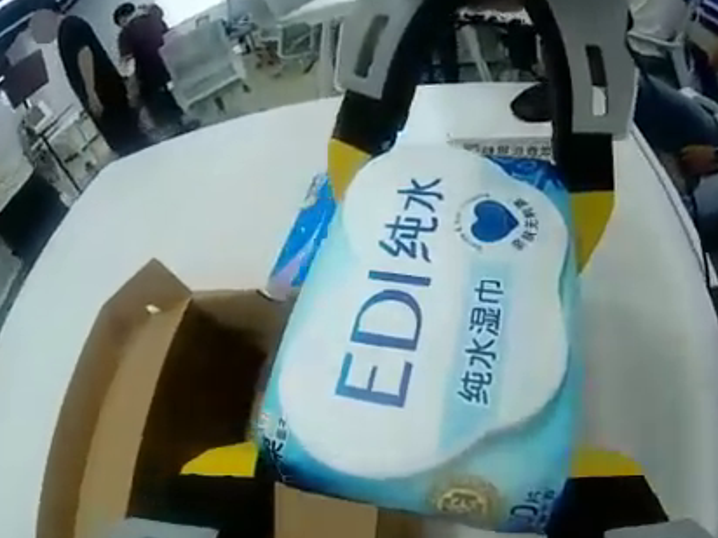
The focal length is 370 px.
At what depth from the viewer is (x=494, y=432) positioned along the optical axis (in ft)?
0.246

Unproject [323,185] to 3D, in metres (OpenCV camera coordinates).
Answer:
(-0.033, -0.074, 0.322)

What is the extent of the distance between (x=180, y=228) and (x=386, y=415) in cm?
47.8

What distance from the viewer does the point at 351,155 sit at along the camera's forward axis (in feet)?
0.487

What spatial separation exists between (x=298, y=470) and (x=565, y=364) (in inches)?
2.91

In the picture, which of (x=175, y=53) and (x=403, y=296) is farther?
(x=175, y=53)

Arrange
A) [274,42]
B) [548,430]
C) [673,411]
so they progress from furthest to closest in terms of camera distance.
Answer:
[274,42] > [673,411] > [548,430]

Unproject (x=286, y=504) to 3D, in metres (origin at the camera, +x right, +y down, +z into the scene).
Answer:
(-0.056, 0.162, 0.217)

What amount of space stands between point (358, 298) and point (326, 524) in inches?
7.51

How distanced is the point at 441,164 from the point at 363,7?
7.2 centimetres

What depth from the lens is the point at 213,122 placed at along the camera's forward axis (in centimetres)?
256.8

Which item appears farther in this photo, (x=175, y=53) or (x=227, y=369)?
(x=175, y=53)

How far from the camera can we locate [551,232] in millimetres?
99

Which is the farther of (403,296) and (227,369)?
(227,369)

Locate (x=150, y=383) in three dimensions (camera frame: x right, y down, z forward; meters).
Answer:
(-0.141, 0.073, 0.208)

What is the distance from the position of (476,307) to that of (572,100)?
0.266 feet

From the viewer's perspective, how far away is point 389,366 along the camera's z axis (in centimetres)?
8.9

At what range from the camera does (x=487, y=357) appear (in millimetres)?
84

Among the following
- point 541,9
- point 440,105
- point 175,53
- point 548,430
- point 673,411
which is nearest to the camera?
point 548,430

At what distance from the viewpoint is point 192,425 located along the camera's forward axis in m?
0.218

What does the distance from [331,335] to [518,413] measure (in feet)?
0.170

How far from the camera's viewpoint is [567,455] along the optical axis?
0.071 m

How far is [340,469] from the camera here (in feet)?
0.268
